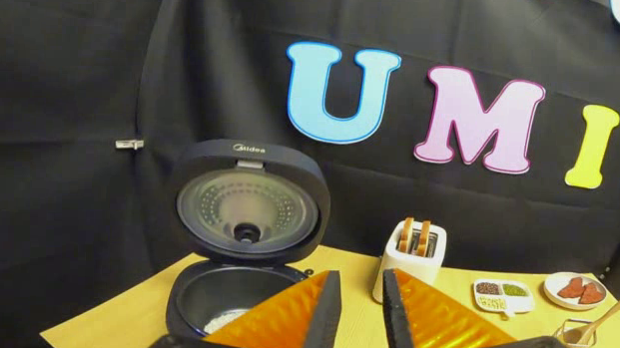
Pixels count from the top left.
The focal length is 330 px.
From where the picture was taken, the dark rice cooker at (x=226, y=291) is about 49.6 cm away.
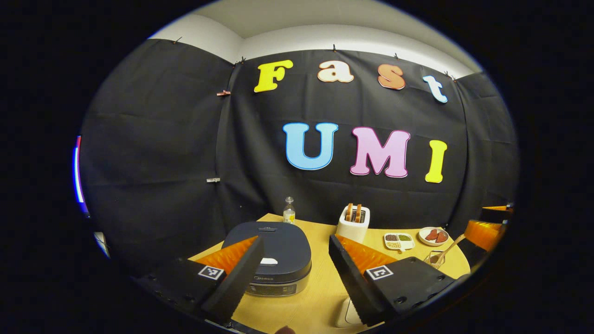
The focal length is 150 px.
From where the picture was taken, the divided dish at (x=399, y=240) is about 55.7 cm away.
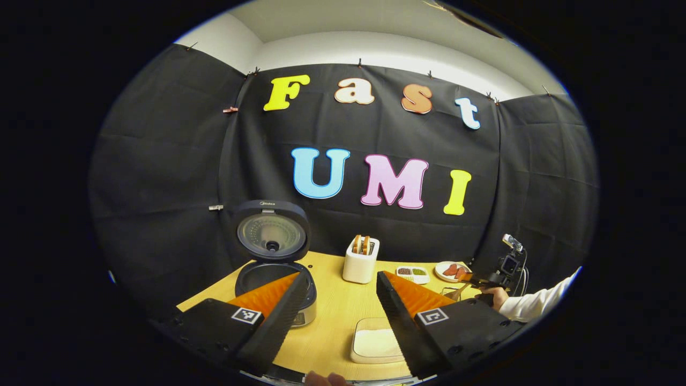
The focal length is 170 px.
From where the picture was taken, the rice cooker at (x=274, y=274) is about 47.7 cm away.
